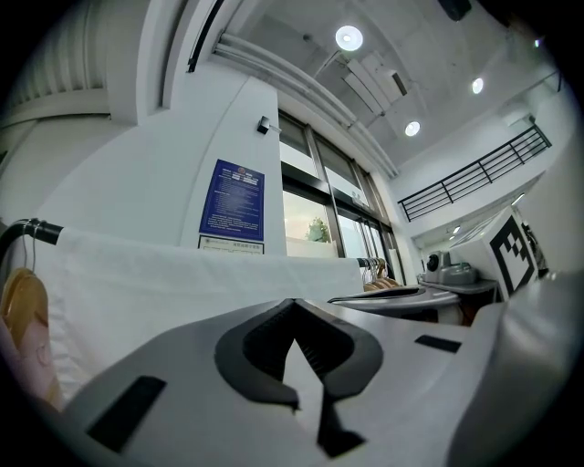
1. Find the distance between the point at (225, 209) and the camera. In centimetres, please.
about 60.9 centimetres
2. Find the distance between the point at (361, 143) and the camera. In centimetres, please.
about 325.5 centimetres
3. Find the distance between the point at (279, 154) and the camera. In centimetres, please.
about 101.8 centimetres
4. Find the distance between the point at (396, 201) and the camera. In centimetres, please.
about 426.2 centimetres
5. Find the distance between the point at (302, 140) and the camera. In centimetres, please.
about 238.3 centimetres
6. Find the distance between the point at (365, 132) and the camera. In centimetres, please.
about 293.0 centimetres
